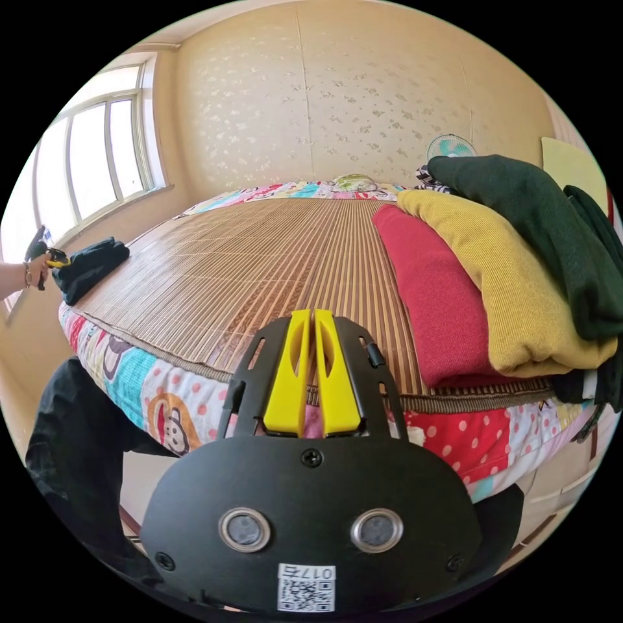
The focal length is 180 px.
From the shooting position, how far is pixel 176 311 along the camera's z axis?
22.8 centimetres

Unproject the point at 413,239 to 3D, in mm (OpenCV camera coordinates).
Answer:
(129, -97, 195)

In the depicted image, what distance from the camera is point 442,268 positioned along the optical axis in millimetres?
140

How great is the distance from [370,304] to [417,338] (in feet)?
0.244

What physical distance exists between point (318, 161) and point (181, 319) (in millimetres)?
1796

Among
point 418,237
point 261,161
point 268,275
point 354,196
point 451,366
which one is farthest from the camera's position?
point 261,161

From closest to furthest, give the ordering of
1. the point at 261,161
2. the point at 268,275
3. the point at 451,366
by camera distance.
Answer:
the point at 451,366 < the point at 268,275 < the point at 261,161

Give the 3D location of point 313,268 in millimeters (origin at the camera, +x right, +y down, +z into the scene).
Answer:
(4, -75, 278)

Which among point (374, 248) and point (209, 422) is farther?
point (374, 248)

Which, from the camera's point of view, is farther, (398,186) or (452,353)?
(398,186)

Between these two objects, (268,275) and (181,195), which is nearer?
(268,275)

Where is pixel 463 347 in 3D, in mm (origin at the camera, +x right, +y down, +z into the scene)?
(105, 21, 98)

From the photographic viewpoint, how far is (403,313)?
0.627ft

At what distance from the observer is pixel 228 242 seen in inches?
16.49

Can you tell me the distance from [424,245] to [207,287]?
31.1 centimetres

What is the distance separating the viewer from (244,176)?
4.874 ft

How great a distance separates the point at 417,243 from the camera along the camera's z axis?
184 mm

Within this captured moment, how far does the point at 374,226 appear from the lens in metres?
0.427

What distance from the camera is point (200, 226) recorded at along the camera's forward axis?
0.625 m

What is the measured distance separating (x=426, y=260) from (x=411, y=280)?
0.026 metres

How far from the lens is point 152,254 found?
0.474 metres

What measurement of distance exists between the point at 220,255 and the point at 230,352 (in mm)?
279

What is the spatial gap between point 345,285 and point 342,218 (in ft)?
1.202
